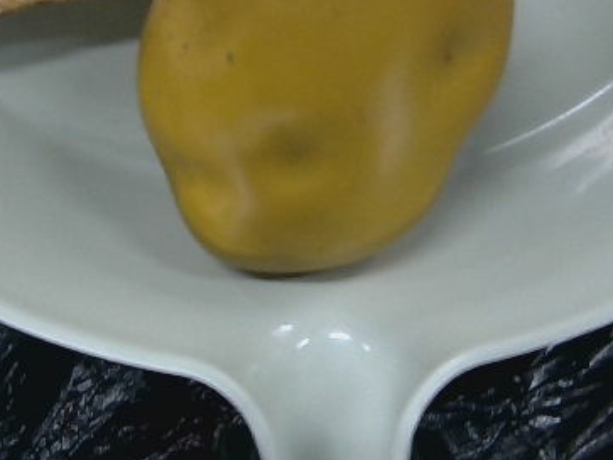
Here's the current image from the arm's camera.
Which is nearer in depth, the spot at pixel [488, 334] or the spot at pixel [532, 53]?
Between the spot at pixel [488, 334] and the spot at pixel [532, 53], the one that comes first in depth is the spot at pixel [488, 334].

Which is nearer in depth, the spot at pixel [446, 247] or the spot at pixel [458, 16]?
Between the spot at pixel [446, 247] and the spot at pixel [458, 16], the one that comes first in depth is the spot at pixel [458, 16].

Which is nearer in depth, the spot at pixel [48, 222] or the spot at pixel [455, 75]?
Between the spot at pixel [48, 222] and the spot at pixel [455, 75], the one that comes first in depth is the spot at pixel [455, 75].

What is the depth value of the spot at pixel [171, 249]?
The depth of the spot at pixel [171, 249] is 16.4 cm.

